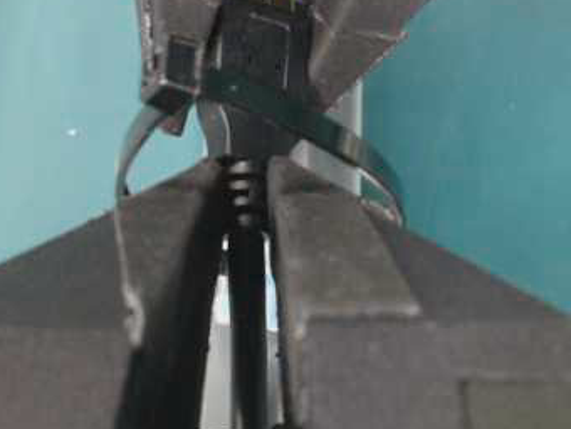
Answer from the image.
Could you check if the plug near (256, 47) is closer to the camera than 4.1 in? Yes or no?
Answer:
No.
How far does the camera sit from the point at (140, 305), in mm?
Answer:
About 87 mm.
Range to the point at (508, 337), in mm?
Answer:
About 80 mm.
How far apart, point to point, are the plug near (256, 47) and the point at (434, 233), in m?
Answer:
About 0.080 m.
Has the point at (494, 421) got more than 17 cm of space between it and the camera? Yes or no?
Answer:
No.
